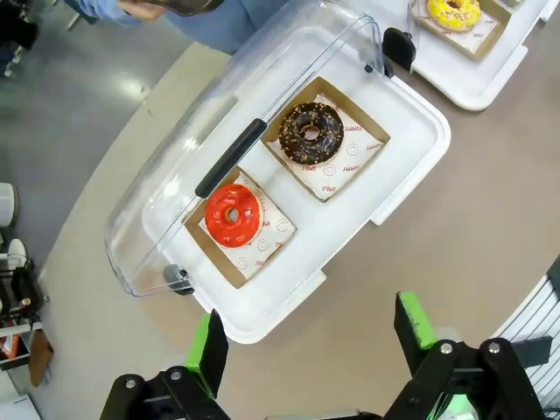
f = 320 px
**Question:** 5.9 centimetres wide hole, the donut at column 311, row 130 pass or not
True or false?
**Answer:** false

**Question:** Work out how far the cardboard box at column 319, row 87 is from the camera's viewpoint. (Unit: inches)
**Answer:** It's about 18 inches away.

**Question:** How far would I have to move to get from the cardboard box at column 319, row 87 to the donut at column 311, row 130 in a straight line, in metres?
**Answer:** About 0.08 metres apart.

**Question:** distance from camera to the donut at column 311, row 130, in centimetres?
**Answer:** Somewhere near 43 centimetres.

